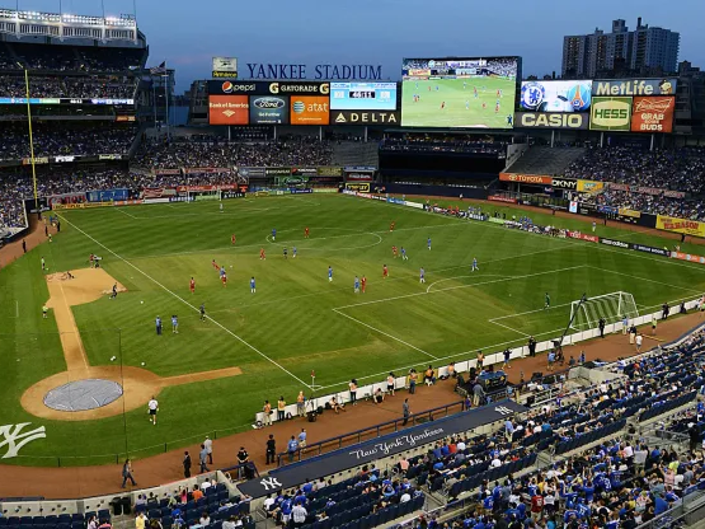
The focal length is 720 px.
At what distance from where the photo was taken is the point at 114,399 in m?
30.5

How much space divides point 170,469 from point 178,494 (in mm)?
2982

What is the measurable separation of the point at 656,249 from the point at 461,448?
43.7 meters

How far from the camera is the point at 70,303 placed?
43.8 meters

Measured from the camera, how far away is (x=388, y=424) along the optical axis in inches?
1111

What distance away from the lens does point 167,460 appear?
84.7 feet

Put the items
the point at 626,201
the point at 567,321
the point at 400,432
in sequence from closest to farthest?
the point at 400,432, the point at 567,321, the point at 626,201

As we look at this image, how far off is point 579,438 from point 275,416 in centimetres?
1183

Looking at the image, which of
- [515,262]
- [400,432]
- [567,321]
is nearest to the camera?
[400,432]

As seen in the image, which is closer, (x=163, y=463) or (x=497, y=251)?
(x=163, y=463)

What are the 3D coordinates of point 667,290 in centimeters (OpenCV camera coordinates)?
(2156, 178, 5049)

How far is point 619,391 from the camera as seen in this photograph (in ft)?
92.4

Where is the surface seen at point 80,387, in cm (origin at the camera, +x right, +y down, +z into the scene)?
(-1200, 541, 3149)

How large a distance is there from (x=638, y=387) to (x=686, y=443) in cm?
608

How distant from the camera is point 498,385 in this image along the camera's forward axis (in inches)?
1237

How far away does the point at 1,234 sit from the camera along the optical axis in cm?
6220

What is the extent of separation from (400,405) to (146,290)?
2275cm

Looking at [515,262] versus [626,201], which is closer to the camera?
[515,262]

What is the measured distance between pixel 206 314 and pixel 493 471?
24.6 m

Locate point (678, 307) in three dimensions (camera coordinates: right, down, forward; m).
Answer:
(20.42, 2.66, 46.16)

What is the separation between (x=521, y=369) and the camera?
35542 millimetres

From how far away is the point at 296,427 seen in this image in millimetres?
28902

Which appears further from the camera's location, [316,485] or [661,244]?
[661,244]
